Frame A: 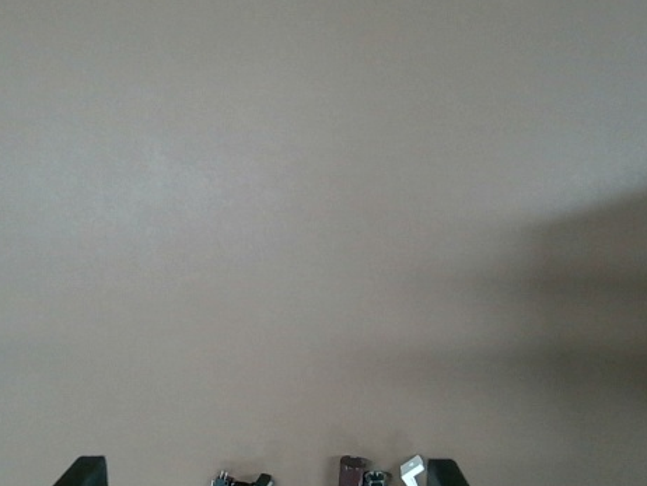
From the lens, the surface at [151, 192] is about 58.7 cm away.
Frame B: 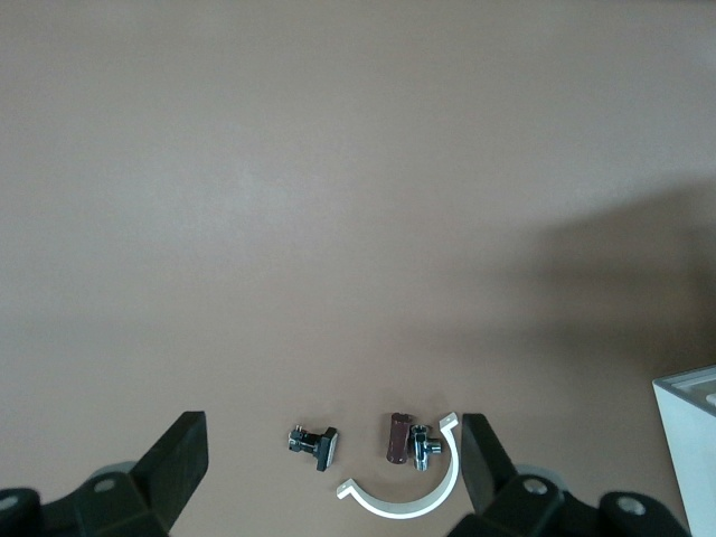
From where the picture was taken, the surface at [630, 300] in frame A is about 58.3 cm away.
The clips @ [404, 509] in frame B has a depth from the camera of 60.5 cm.
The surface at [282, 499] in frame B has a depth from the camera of 62.6 cm.
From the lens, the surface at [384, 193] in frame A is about 58.4 cm away.
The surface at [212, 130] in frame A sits 58.5 cm from the camera.
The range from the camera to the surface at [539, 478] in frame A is 58.7 cm.
